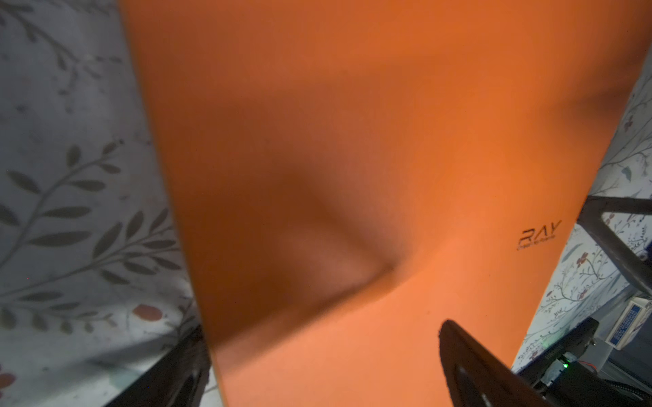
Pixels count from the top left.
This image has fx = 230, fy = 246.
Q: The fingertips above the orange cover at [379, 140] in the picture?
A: no
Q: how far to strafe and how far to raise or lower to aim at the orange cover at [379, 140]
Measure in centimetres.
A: 1.9 right; 7.0 up
